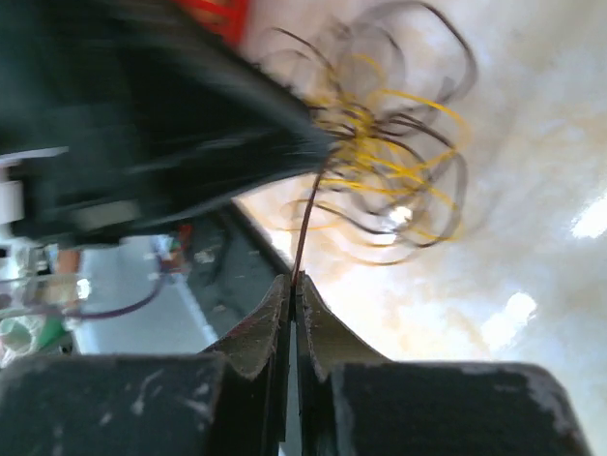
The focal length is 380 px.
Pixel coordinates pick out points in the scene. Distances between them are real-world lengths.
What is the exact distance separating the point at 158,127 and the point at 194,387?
0.379ft

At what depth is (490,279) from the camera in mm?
193

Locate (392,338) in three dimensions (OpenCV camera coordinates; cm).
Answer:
(5.6, 7.0, 23.8)

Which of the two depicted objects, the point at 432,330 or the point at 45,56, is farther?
the point at 432,330

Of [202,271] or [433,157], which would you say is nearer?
[433,157]

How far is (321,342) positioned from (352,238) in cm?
17.9

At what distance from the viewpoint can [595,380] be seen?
0.162 metres

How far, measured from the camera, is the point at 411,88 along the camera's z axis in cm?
22.0

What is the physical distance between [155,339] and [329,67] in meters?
0.421

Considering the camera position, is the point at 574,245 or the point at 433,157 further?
the point at 433,157

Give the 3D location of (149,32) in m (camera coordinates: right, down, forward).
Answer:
(-0.046, -0.058, 0.112)

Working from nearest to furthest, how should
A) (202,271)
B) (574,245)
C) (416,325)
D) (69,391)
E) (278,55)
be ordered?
(69,391), (574,245), (416,325), (278,55), (202,271)

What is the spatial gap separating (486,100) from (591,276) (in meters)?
0.095

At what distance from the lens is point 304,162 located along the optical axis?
15.7 centimetres

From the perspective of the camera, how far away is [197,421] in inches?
1.18

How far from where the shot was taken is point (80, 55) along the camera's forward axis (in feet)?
0.353

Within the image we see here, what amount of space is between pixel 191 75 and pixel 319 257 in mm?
180

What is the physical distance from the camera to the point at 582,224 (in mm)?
163

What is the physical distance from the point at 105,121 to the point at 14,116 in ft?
0.093

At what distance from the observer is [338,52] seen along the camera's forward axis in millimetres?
258

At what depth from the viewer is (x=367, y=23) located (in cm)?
24.0

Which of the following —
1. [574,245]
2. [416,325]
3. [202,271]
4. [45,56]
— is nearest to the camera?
[45,56]

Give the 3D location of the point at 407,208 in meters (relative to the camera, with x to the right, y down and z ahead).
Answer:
(0.062, -0.012, 0.226)
